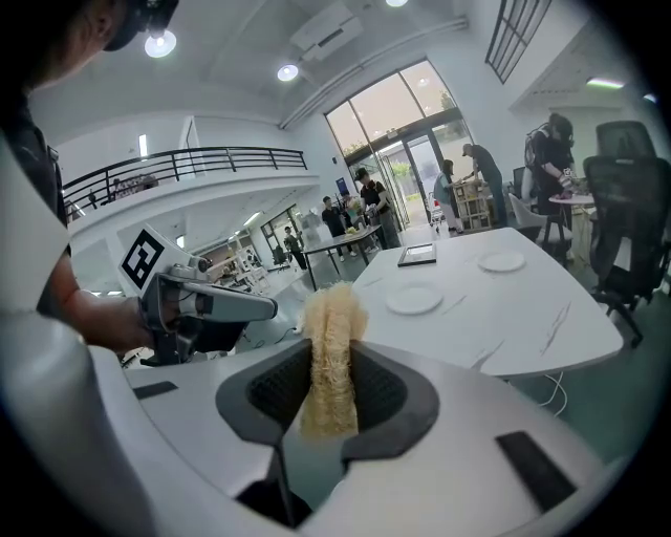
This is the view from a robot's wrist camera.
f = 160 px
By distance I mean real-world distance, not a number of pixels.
[request] Please estimate how far the spot at (198, 229) lies from the spot at (225, 177).
[reply] about 1.86 m
[request] Please report the distance between the lens and the spot at (236, 147).
[reply] about 2.90 m
[request] Please report the distance between the lens and the spot at (258, 200).
[reply] about 4.10 m
[request] Give me the depth of the spot at (352, 258).
[reply] about 3.75 m
[request] Compute the depth of the spot at (265, 128) in camera coordinates.
[reply] about 3.61 m
[request] Of the spot at (198, 229) and the spot at (225, 177), which one is farther from the camera?
[reply] the spot at (198, 229)
